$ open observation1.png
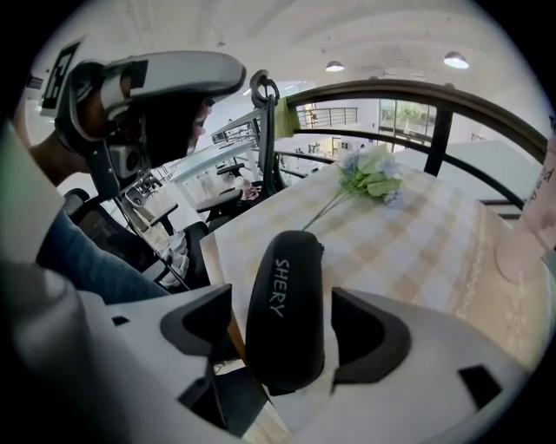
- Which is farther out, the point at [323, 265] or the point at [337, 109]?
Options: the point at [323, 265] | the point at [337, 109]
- the point at [337, 109]
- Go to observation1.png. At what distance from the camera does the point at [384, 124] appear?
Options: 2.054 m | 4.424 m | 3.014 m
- 4.424 m
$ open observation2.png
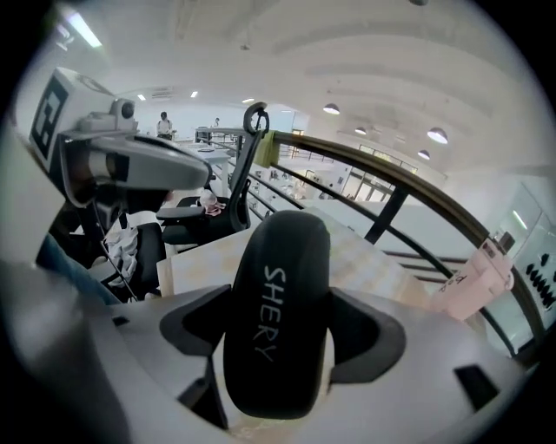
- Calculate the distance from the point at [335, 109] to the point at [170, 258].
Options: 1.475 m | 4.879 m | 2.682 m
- 4.879 m
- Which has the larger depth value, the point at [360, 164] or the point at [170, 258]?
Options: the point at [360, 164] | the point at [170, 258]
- the point at [360, 164]
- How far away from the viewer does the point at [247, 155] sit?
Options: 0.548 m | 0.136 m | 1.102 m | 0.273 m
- 0.548 m
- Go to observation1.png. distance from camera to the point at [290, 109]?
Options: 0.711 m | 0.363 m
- 0.711 m
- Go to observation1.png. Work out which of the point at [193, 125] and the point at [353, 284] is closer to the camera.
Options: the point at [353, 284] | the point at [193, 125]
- the point at [193, 125]
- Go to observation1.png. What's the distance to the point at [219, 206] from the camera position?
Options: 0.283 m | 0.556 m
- 0.556 m
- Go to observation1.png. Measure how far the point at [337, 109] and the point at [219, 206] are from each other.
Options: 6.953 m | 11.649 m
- 6.953 m
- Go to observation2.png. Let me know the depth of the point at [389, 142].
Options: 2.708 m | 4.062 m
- 4.062 m
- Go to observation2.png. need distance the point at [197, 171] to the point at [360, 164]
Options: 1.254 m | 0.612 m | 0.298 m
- 0.612 m
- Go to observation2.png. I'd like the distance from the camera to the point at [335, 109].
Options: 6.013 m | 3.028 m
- 3.028 m
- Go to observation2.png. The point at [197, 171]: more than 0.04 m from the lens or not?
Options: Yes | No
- Yes
